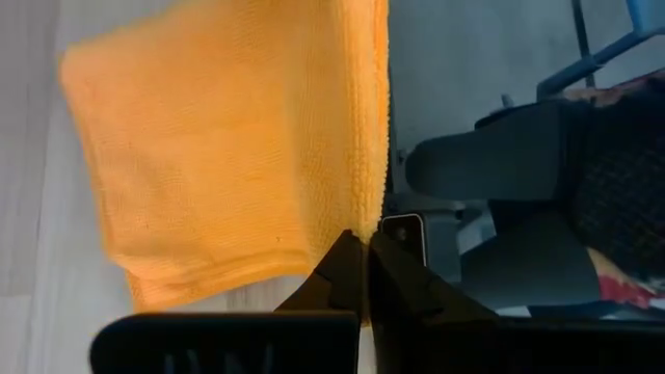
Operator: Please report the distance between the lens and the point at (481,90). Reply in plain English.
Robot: The range from the camera to the point at (481,90) is 139.0 cm.
